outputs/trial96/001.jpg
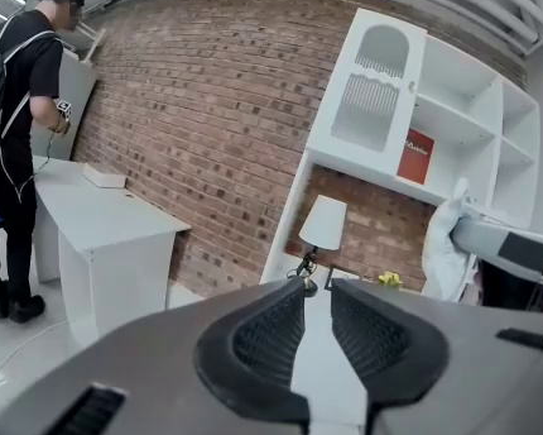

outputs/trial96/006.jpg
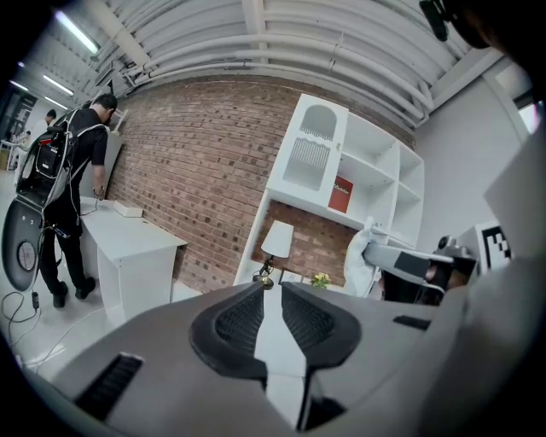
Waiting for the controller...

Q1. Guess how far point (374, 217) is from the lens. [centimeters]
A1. 71.1 centimeters.

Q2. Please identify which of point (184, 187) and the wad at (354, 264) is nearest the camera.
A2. The wad at (354, 264).

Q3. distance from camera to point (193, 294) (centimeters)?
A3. 90.7 centimeters.

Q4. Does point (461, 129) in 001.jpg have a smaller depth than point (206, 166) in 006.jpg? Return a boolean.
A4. True

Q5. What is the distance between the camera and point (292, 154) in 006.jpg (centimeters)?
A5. 59.1 centimeters.

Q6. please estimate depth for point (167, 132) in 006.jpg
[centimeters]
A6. 97.1 centimeters.

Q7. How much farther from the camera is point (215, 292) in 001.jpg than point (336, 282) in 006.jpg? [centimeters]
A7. 23.5 centimeters.

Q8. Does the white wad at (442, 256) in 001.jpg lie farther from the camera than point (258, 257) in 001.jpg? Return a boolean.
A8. False

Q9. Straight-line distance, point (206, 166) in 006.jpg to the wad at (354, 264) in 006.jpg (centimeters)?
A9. 113.2 centimeters.

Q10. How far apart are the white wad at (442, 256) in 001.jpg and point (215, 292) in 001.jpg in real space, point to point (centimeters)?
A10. 116.4 centimeters.

